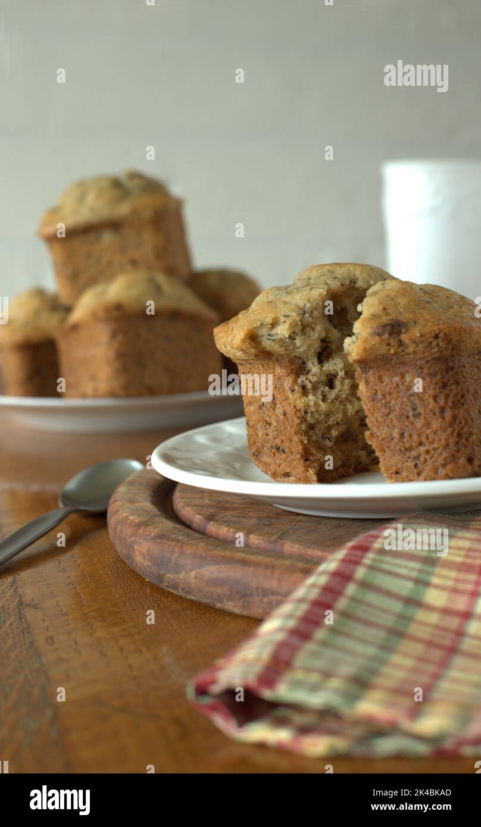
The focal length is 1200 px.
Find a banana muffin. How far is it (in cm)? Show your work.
Position in the image: (304, 375)
Edge pixels: (304, 271), (304, 482)
Span in pixels = 482 - 271 = 211 px
Physical span ≈ 6.7 cm
Distance from the camera = focal length × physical span / span in pixels = 1200 × 6.7 / 211 = 38.1 cm
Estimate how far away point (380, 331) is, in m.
0.345
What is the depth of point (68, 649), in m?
0.304
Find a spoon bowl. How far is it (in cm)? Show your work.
Position in the image: (97, 485)
Edge pixels: (62, 506), (137, 460)
Span in pixels = √((137 - 62)² + (506 - 460)²) = 88 px
Physical span ≈ 3.1 cm
Distance from the camera = focal length × physical span / span in pixels = 1200 × 3.1 / 88 = 42.3 cm
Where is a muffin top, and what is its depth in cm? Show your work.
Position in the image: (298, 310)
Edge pixels: (218, 348), (384, 271)
Span in pixels = √((384 - 218)² + (348 - 271)²) = 183 px
Physical span ≈ 5.7 cm
Distance from the camera = focal length × physical span / span in pixels = 1200 × 5.7 / 183 = 37.4 cm
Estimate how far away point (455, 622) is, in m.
0.282
